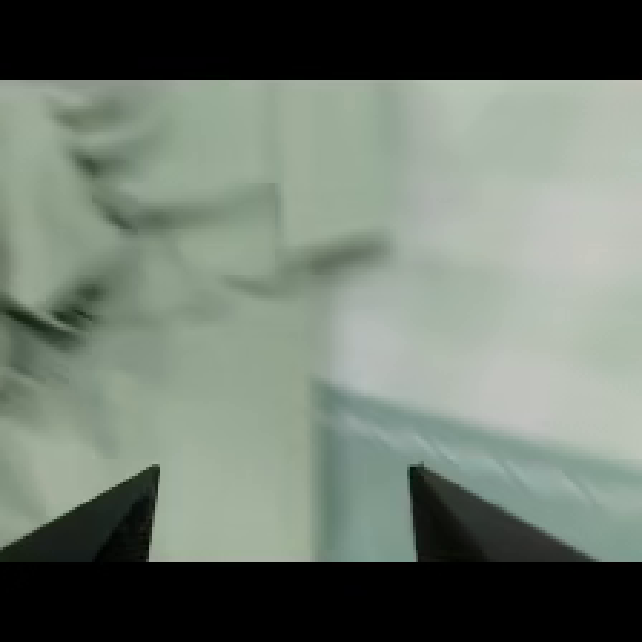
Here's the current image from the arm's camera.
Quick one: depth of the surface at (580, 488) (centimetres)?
29.9 centimetres
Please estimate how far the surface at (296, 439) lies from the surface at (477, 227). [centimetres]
15.2 centimetres
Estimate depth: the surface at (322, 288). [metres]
0.341 metres
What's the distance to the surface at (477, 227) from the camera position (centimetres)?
29.3 centimetres
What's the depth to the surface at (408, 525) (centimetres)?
34.7 centimetres
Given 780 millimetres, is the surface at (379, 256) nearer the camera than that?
yes
